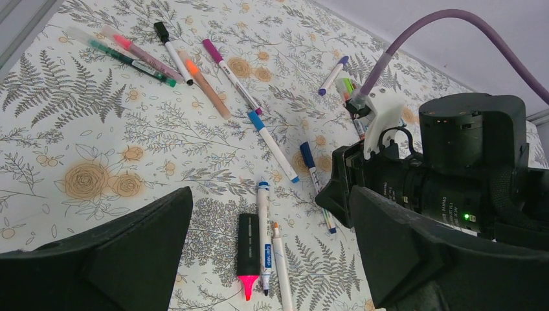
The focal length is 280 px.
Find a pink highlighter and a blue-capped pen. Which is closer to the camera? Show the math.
Pink highlighter: at (109, 32), depth ≈ 37.5 cm
Blue-capped pen: at (305, 149), depth ≈ 42.5 cm
Comparison: 37.5 < 42.5
Closer to the camera: pink highlighter
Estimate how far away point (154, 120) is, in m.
0.357
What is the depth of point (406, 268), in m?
0.087
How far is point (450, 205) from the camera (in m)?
0.242
